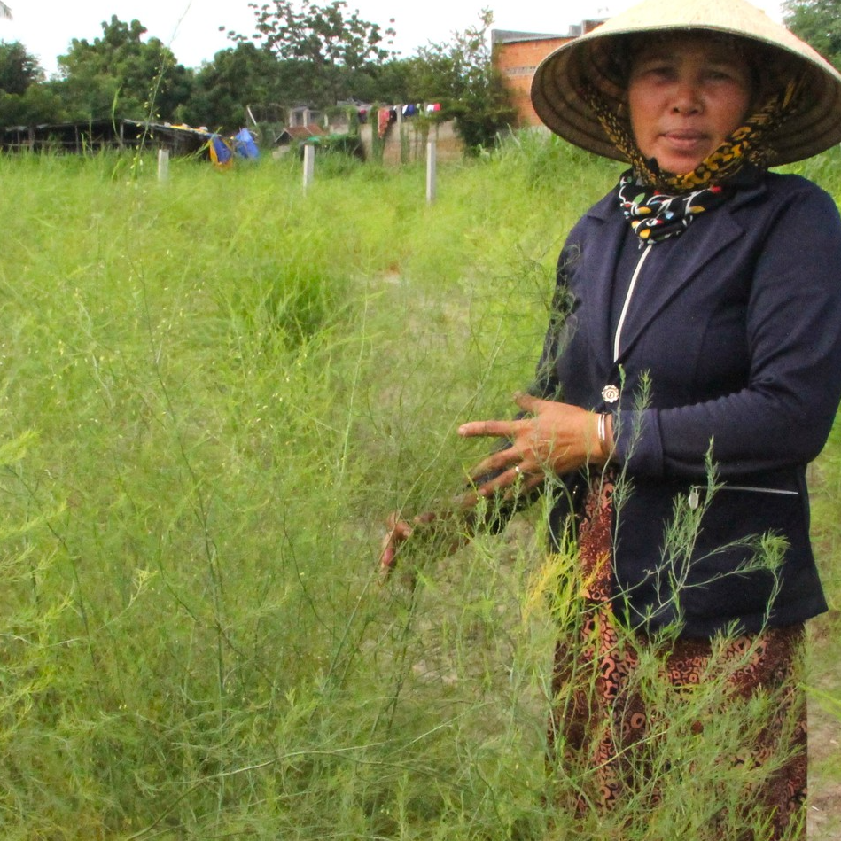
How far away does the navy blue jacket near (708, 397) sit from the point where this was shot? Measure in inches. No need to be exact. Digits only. 103
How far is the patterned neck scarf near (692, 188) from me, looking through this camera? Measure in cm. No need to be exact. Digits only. 263
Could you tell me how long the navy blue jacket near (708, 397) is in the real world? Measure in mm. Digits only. 625
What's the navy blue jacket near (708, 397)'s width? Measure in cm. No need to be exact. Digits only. 42
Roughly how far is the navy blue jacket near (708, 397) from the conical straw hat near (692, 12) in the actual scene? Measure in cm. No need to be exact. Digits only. 53
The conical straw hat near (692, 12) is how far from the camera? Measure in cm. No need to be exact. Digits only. 261
